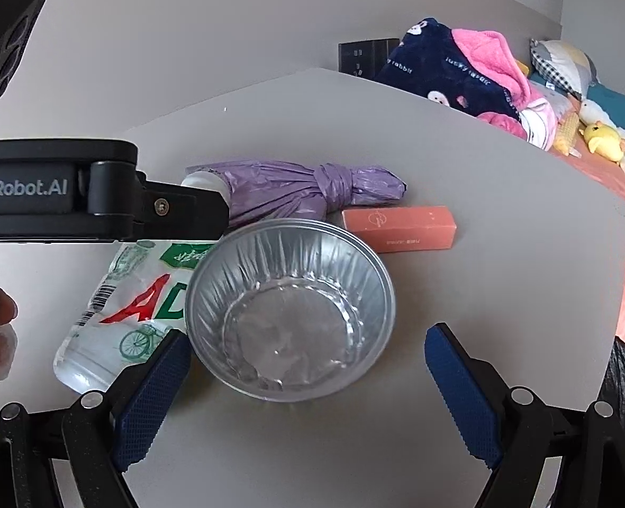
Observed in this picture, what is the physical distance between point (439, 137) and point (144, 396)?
12.35 inches

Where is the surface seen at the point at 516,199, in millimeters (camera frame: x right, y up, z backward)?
(163, 42, -220)

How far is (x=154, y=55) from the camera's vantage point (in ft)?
0.987

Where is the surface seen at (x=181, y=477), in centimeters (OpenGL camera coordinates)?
(-5.3, -9.2, -10.2)

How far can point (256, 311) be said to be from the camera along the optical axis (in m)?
0.132

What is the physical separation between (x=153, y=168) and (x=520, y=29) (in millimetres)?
1531

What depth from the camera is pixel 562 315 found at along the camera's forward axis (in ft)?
0.481

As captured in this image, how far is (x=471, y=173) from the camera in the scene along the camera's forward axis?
0.797ft

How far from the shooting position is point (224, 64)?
0.370 m

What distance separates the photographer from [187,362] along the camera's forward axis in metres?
0.106

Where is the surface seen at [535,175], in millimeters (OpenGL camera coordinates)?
(207, 71, -244)

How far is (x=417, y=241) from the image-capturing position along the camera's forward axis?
17.9 centimetres

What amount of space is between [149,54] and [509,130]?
491 mm

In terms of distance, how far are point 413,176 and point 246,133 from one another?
0.548ft

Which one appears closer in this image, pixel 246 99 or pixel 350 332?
pixel 350 332

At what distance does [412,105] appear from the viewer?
1.137 feet

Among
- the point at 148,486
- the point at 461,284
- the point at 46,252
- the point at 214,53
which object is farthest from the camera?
the point at 214,53

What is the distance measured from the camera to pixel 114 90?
0.293 meters

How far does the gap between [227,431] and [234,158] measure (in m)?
0.218

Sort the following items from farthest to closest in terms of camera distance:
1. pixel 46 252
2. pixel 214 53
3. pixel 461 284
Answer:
pixel 214 53
pixel 46 252
pixel 461 284

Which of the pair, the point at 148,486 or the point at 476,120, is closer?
the point at 148,486

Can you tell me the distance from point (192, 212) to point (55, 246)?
19.0 cm

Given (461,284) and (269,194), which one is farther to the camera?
(269,194)
